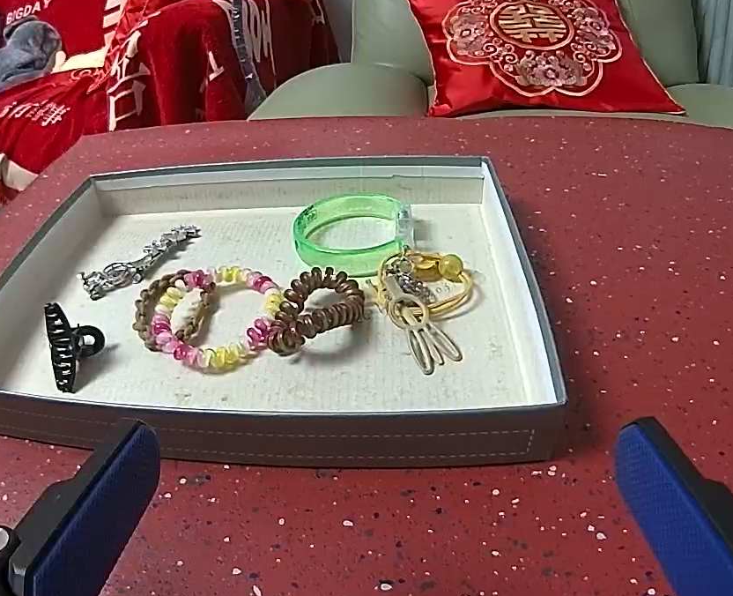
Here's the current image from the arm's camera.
Question: Tell me how far into the scene the spot at pixel (688, 82) sits, measured from the camera. Tell me briefly.
Answer: Roughly 38.6 inches.

Question: Camera distance of the spot at pixel (177, 33)? Tell me briefly.
Answer: Roughly 29.2 inches from the viewpoint.

Question: quick q: the spot at pixel (99, 222) farther from cam than the spot at pixel (131, 580)? (yes/no)
Answer: Yes

Question: Is the spot at pixel (149, 362) or the spot at pixel (343, 193) the nearer one? Tell me briefly.
Answer: Going with the spot at pixel (149, 362).

Question: Measure the straight-line distance from the spot at pixel (26, 354) to the spot at pixel (177, 33). Tell me briefly.
Answer: Looks like 26.0 inches.

